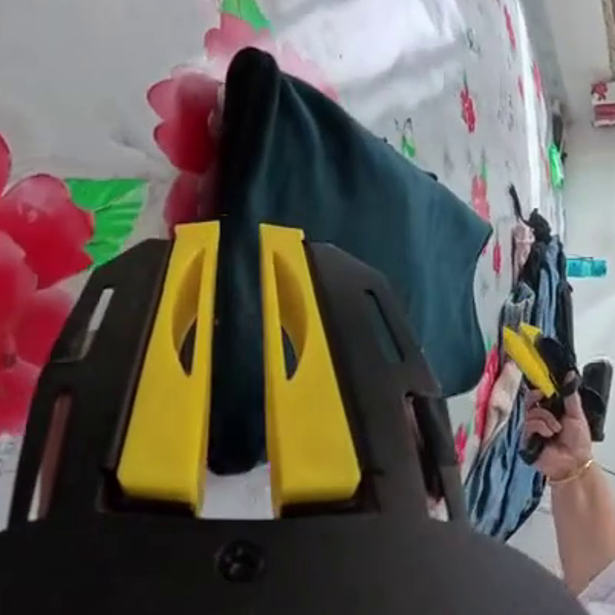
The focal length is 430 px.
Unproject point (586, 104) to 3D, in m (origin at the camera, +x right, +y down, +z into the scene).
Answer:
(1.426, -0.919, 1.747)

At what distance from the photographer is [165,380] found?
77 mm

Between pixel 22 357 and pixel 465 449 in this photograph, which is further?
pixel 465 449

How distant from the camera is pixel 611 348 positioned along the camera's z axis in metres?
1.534

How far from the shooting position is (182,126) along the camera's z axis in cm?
19.8

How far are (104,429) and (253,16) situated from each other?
0.257 m

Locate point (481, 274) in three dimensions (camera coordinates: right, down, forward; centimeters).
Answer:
(28.7, -4.6, 68.5)

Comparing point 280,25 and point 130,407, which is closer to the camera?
point 130,407

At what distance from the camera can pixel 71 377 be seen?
0.242 ft

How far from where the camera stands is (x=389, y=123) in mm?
381

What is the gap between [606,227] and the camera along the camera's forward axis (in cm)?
168.4

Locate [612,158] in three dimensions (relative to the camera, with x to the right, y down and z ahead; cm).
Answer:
(151.3, -64.0, 173.8)

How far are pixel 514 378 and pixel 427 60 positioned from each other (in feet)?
2.135

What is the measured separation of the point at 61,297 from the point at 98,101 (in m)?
0.089

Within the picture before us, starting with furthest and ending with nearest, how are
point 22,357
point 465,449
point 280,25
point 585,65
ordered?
point 585,65, point 465,449, point 280,25, point 22,357

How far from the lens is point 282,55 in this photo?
252mm

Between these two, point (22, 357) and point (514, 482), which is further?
point (514, 482)

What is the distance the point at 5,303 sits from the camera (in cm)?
14.3

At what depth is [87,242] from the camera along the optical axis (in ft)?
0.551

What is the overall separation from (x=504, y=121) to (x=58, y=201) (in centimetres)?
92.9

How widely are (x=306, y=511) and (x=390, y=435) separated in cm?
1.9

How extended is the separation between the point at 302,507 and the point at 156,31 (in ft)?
0.703

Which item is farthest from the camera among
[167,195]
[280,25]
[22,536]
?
[280,25]
